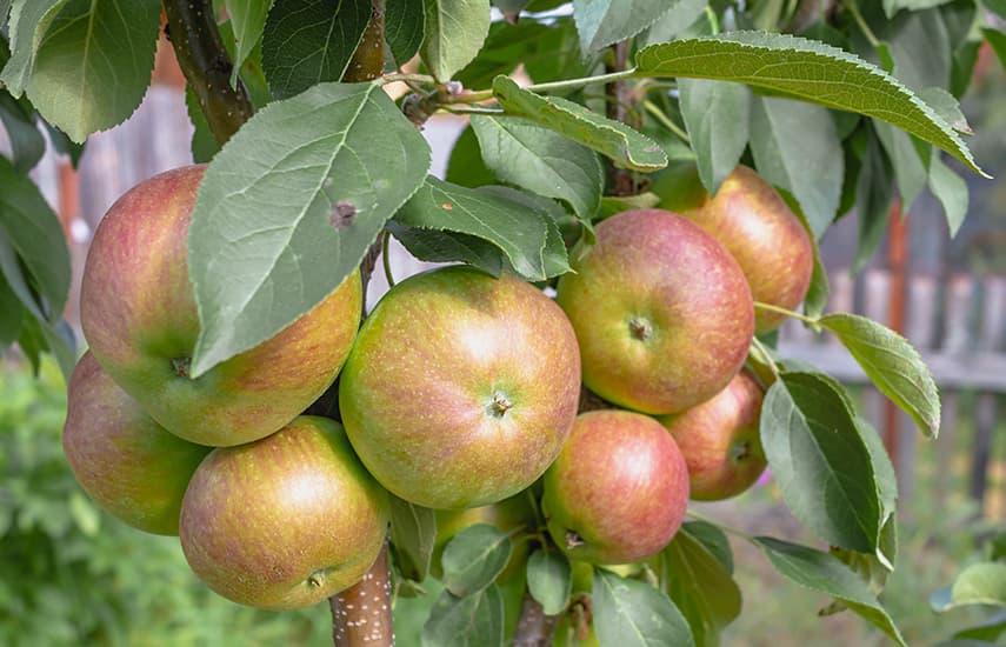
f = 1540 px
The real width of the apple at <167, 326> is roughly 7.8 cm.
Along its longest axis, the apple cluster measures 23.5 cm.
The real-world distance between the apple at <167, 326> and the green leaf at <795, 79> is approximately 19.9 cm.
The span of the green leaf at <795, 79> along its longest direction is 10.8 cm.
